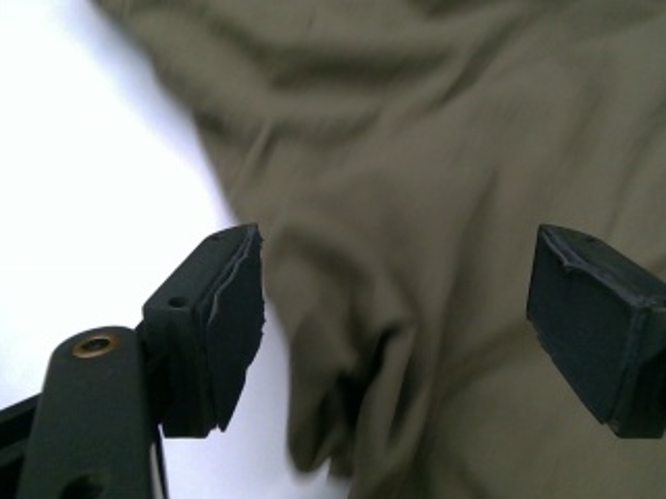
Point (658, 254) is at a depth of 7.3 in.
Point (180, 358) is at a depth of 2.9 in.
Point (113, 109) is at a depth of 9.9 in.
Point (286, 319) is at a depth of 7.0 in.
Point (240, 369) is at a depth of 3.5 in.
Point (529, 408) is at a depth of 6.3 in.
